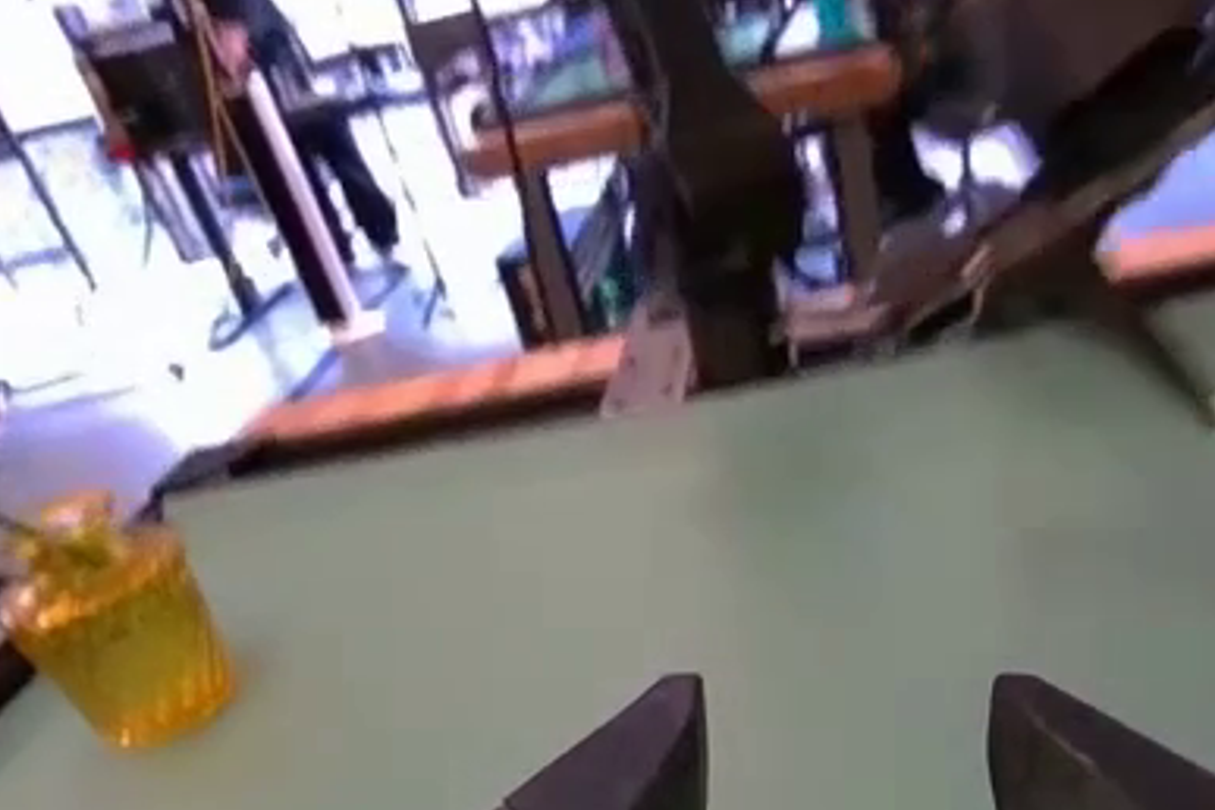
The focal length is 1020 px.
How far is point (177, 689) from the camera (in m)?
0.430
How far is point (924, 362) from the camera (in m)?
0.593
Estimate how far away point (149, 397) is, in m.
3.624
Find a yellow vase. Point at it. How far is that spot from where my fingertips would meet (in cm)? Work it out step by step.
Where the fingertips would meet: pixel (849, 728), depth ~ 11.0 cm
Yellow vase: pixel (105, 616), depth ~ 40.3 cm
Forward = object depth - fingertip depth = 40.3 - 11.0 = 29.3 cm
Right of the fingertips ~ -27.0 cm
Down from the fingertips ~ 0.8 cm
Straight-line distance = sqrt(forward**2 + right**2 + down**2) = sqrt(29.3**2 + (-27.0)**2 + 0.8**2) = 39.9 cm
